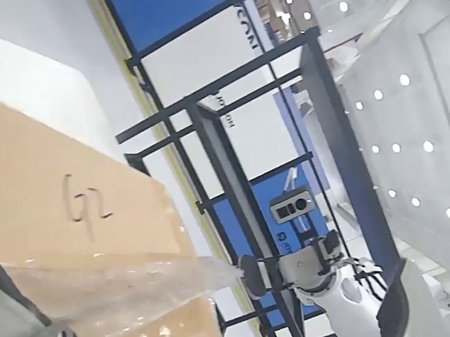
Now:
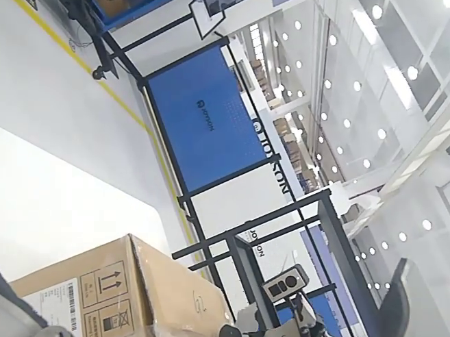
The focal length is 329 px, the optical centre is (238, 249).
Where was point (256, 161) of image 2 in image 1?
[216, 5]
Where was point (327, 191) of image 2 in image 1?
[313, 32]
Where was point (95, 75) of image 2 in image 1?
out of view
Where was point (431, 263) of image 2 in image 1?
[405, 123]
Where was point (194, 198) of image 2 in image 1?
[145, 59]
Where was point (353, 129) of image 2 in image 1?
out of view
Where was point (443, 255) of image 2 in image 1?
[417, 114]
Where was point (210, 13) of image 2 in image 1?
out of view
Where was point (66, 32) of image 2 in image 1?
out of view
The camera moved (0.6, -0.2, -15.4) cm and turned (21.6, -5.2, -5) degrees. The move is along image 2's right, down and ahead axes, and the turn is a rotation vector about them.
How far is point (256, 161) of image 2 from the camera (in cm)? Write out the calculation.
Same point in image 1: (216, 5)
Lens distortion: too large to triangulate
Depth ~ 333.0 cm
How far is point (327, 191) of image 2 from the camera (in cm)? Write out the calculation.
Same point in image 1: (313, 32)
Lens distortion: too large to triangulate
Depth ~ 102.7 cm
